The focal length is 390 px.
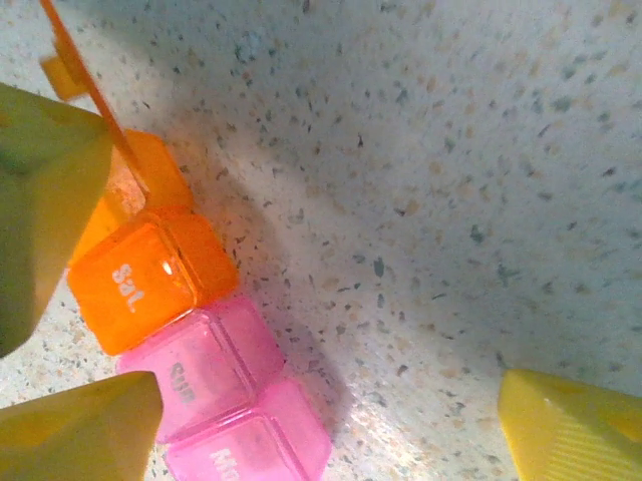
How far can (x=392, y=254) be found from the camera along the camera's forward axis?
10.6 cm

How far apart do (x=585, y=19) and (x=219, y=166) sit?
0.325 ft

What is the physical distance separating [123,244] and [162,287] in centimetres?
1.6

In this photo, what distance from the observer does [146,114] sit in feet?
0.408

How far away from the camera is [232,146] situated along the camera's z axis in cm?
11.7

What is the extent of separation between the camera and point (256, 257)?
0.390 ft

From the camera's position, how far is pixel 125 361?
0.111 meters

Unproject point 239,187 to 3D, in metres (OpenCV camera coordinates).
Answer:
(-0.025, -0.017, 0.118)

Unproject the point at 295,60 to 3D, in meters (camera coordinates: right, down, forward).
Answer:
(-0.007, -0.051, 0.108)

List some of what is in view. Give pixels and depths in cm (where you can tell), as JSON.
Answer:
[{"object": "open lid", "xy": [88, 85]}, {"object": "strip", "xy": [181, 331], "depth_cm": 10.4}]

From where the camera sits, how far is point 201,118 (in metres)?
0.119

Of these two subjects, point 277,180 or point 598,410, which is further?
point 277,180

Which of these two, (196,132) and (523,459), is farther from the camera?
(196,132)

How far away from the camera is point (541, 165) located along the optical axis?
0.304 ft

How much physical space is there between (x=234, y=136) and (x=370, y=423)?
93 millimetres

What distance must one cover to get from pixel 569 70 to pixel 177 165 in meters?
0.109

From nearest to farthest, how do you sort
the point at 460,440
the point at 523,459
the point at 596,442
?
the point at 596,442 → the point at 523,459 → the point at 460,440

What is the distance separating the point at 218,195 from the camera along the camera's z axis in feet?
0.395
